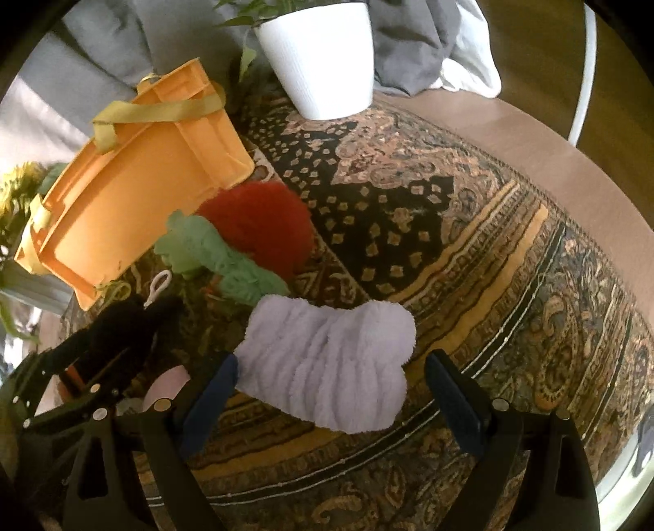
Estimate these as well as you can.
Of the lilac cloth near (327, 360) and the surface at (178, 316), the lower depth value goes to the lilac cloth near (327, 360).
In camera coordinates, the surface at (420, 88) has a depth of 27.5 centimetres.
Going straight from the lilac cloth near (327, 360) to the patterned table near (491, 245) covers 13.4 centimetres.
